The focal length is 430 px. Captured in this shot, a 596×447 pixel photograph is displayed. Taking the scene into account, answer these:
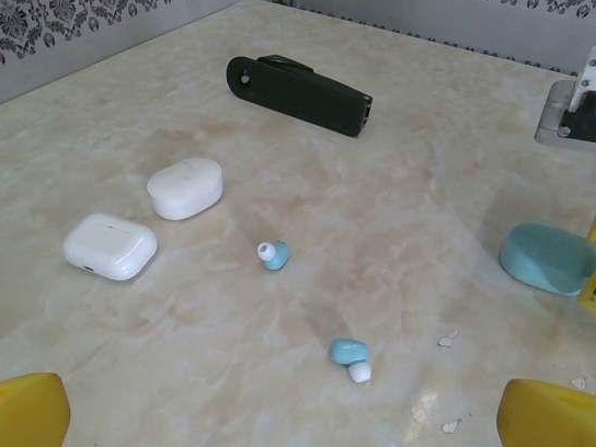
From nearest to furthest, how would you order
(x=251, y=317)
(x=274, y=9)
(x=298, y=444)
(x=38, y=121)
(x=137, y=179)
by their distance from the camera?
(x=298, y=444) < (x=251, y=317) < (x=137, y=179) < (x=38, y=121) < (x=274, y=9)

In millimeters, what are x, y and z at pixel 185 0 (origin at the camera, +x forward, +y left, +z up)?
(606, 157, 311)

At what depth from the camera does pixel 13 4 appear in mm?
425

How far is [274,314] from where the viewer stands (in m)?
0.27

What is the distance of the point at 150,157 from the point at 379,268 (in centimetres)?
22.6

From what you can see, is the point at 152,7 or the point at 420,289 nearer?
the point at 420,289

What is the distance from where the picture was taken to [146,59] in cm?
53.2

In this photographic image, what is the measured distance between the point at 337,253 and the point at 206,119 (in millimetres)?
213

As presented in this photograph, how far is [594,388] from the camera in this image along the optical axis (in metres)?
0.24

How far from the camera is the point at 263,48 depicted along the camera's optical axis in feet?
1.85

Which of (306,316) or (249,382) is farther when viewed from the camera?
(306,316)

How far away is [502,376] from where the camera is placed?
0.24 meters

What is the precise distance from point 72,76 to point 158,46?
0.12 metres

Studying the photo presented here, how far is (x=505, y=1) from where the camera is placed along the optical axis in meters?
0.60

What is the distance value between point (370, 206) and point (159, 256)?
16.5 centimetres

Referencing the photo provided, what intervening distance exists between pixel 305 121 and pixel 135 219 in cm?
19.8

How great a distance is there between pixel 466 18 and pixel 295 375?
1.988ft

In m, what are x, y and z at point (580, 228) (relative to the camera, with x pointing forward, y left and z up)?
(0.333, -0.214, -0.004)

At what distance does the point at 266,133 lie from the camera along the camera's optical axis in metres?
0.42

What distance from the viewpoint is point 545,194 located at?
36.2 cm

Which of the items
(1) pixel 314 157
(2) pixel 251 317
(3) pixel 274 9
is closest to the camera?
(2) pixel 251 317

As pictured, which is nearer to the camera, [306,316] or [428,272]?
[306,316]

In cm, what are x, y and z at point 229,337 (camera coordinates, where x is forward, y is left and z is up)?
(25.4, 4.1, -6.9)
